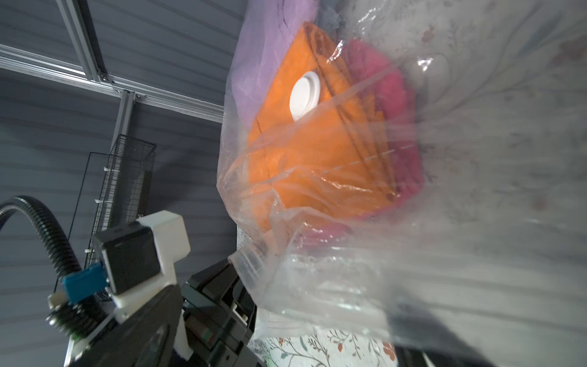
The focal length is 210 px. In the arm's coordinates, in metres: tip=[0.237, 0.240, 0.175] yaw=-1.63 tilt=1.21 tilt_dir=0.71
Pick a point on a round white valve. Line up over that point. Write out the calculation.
Round white valve: pixel (304, 96)
Spot straight below the gripper: (458, 275)
Error right in the picture ≈ -0.072 m
Error up in the picture ≈ 0.171 m
Picture right, in the arm's axes = (cos(yaw), sin(yaw)) = (cos(-1.63), sin(-1.63)) = (-0.059, -0.998)
Picture up, in the arm's axes = (-sin(yaw), cos(yaw)) = (0.998, -0.059)
Move = error right * picture right + error up * picture up = -0.072 * (-0.059, -0.998) + 0.171 * (0.998, -0.059) = (0.175, 0.062) m
New position = tip + move = (0.237, 0.240) + (0.175, 0.062) = (0.412, 0.302) m
Length of the move = sqrt(0.175^2 + 0.062^2) = 0.186 m
Already lined up (within 0.02 m)? 0.186 >= 0.02, so no
